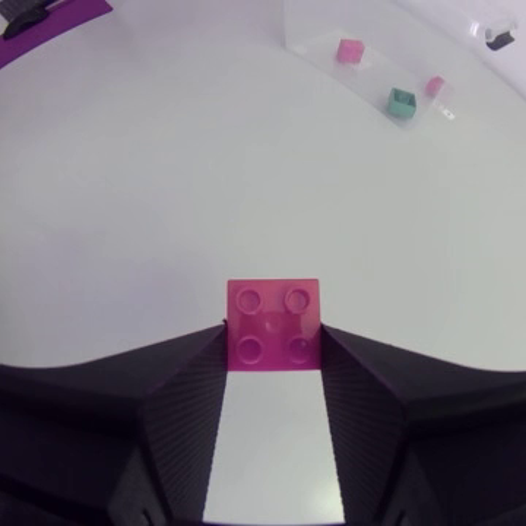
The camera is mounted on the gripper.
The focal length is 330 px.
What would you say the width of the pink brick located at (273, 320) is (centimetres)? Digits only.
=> 3.0
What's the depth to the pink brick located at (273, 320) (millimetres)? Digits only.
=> 107
